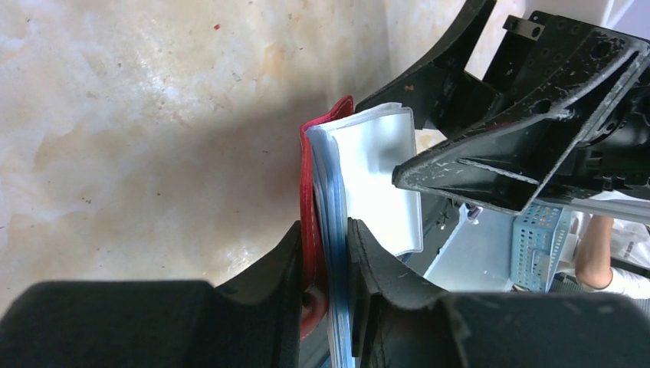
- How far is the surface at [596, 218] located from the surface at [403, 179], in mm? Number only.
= 1388
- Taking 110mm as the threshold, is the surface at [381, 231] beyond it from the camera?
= Yes.
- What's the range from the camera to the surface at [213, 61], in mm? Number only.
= 168
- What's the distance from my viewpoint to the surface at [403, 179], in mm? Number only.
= 181
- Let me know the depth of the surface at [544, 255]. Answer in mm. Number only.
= 734
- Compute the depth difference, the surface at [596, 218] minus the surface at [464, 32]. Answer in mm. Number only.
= 971
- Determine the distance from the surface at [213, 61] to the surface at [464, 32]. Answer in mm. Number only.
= 169
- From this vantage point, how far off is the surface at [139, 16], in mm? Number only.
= 140
